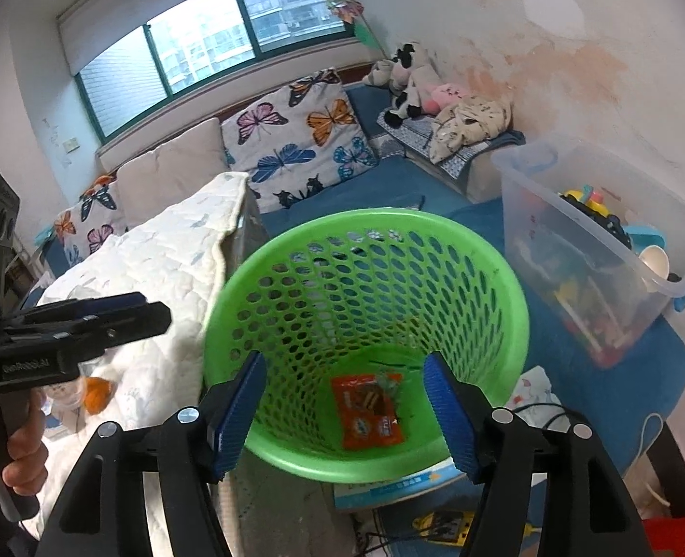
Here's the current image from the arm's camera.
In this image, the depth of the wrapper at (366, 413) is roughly 15 inches.
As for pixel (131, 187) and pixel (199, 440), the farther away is pixel (131, 187).
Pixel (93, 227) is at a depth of 41 inches.
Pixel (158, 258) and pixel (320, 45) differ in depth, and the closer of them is pixel (158, 258).
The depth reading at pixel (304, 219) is 40 inches.
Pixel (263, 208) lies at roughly 45 inches from the camera.
